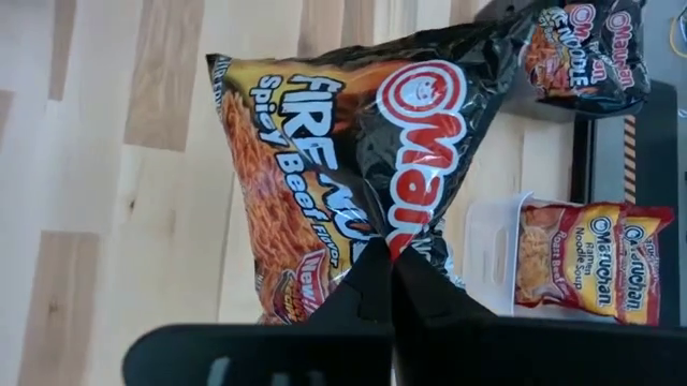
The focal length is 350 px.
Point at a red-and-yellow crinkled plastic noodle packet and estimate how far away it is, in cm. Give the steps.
Location: (587, 253)
Endpoints: (588, 311), (597, 203)
Size in pixels = √((597 − 588)² + (311 − 203)²) = 108 px
Physical size ≈ 11.9 cm
Distance from the camera = focal length × physical size ÷ size in pixels = 350 × 11.9 ÷ 108 = 38.6 cm
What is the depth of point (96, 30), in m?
0.275
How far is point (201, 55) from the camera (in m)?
0.306
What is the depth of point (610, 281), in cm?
36.8
